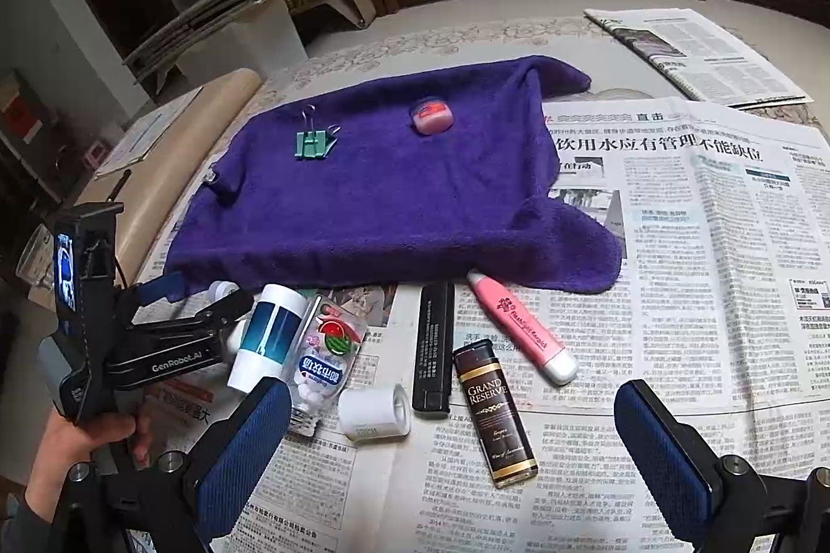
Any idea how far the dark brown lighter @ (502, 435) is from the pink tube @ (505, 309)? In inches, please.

2.7 inches

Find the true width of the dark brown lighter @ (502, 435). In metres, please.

0.023 metres

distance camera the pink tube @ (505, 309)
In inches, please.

8.3 inches

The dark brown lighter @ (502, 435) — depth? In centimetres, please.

17.7 centimetres

